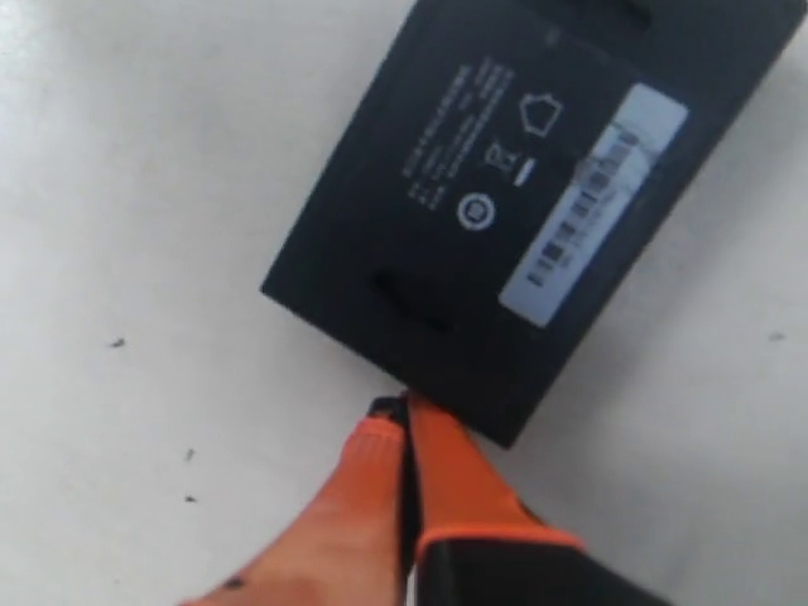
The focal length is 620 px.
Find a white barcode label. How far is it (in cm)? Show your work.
Location: (595, 227)
Endpoints: (518, 314), (663, 95)
Size in the image = sqrt((663 - 518)**2 + (314 - 95)**2) = 263 px
Actual size ~ 4.1 cm
Distance from the camera = focal length * actual size / size in the image = 620 * 4.1 / 263 = 9.7 cm
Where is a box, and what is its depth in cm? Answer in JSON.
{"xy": [504, 215], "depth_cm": 10.2}
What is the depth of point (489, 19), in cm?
9.9
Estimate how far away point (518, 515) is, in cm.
7.8
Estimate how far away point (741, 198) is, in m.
0.114
